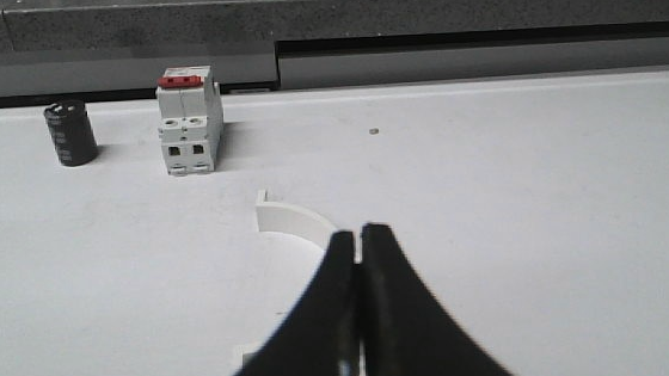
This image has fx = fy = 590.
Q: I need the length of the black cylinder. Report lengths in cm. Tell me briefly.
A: My estimate is 5.0 centimetres.
